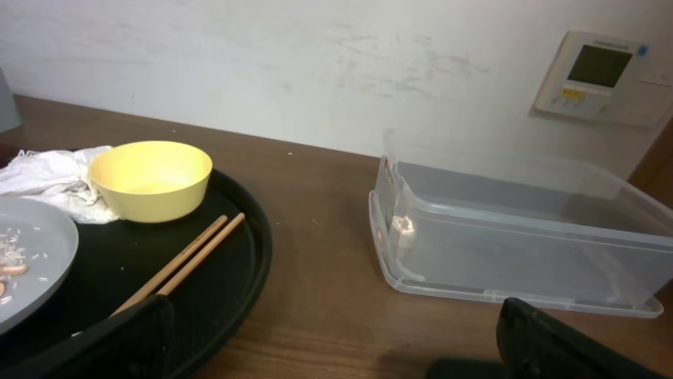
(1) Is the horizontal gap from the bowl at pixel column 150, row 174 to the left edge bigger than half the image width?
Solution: no
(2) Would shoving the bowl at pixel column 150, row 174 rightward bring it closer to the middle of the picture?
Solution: yes
